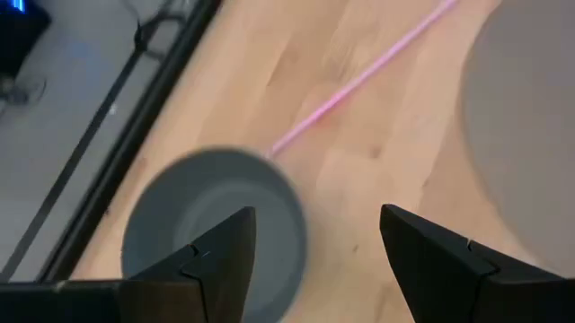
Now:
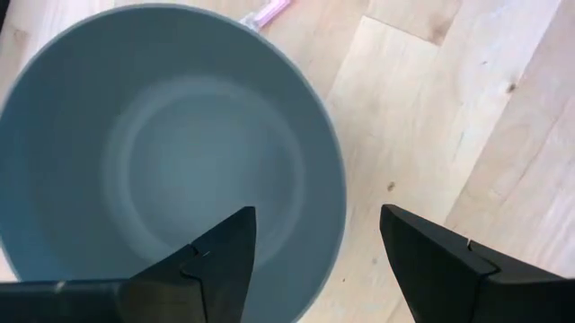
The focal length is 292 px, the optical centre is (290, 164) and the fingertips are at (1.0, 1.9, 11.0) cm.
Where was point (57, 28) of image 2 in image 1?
[163, 161]
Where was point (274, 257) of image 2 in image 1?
[266, 307]
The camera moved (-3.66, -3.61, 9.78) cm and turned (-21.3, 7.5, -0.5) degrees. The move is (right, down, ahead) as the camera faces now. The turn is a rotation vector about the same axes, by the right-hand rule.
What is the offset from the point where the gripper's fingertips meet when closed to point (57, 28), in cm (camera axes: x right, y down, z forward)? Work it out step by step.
Same point in image 1: (163, 161)
Lens distortion: small
With the camera's turn undone = (163, 161) rotated by (21.3, -7.5, 0.5) degrees = (102, 40)
Parallax in x = 102 − 57 = 45 px
Pixels from centre = 102 − 290 = -188 px
Depth = (focal length × move right − pixels from centre × move ahead) ÷ parallax = (292 × (-3.66) − (-188) × 9.78) ÷ 45 = (-1068.72 − (-1838.64)) ÷ 45 = 769.92 ÷ 45 = 17.1 cm
Right of the camera ≈ -13.8 cm
Down from the camera ≈ -8.1 cm
Offset = (right, down, depth) − fingertips = (-13.8, -8.1, 17.1) − (1.0, 1.9, 11.0) = (-14.8, -10.0, 6.1) cm
If I closed now, would that point be between the fingertips? no
